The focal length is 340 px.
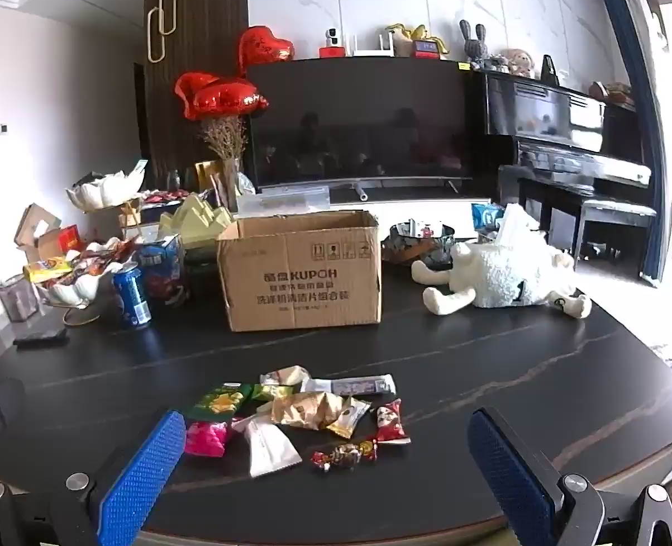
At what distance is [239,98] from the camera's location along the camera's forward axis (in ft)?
4.678

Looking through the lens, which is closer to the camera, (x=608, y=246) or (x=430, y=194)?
(x=430, y=194)

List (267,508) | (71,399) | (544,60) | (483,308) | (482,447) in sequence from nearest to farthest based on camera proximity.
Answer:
(482,447) < (267,508) < (71,399) < (483,308) < (544,60)

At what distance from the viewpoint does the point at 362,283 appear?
0.492m

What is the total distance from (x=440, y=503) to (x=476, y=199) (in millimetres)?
1619

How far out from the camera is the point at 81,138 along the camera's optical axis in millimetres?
2313

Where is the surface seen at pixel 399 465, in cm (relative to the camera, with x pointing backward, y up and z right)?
(-28.2, -17.9, 6.1)

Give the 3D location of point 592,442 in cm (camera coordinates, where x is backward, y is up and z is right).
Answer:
(-26.1, -17.4, 28.2)

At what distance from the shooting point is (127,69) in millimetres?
2885

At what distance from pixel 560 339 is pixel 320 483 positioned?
1.357 feet

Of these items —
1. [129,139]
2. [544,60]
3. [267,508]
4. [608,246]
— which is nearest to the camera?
[267,508]

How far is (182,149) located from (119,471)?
2.073 meters

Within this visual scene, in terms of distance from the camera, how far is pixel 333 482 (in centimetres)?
26.9

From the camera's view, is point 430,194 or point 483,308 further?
point 430,194

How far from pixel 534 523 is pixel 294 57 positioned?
2074 mm

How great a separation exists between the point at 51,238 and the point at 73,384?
2192 millimetres

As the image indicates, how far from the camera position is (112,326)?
1.826ft

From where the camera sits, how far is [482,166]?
172.1cm

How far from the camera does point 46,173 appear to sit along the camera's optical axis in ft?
6.271

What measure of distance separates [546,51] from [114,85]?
389.3 cm

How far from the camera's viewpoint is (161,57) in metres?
1.530

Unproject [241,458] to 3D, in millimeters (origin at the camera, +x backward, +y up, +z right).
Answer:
(-297, -183, -94)
